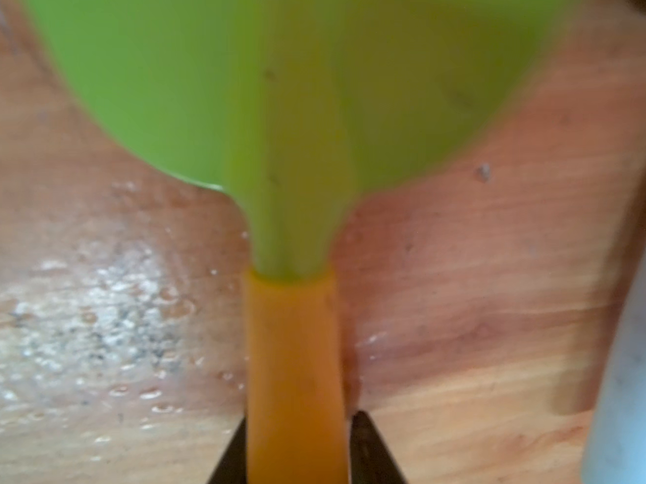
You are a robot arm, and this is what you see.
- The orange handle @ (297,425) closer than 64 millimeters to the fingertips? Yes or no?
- yes
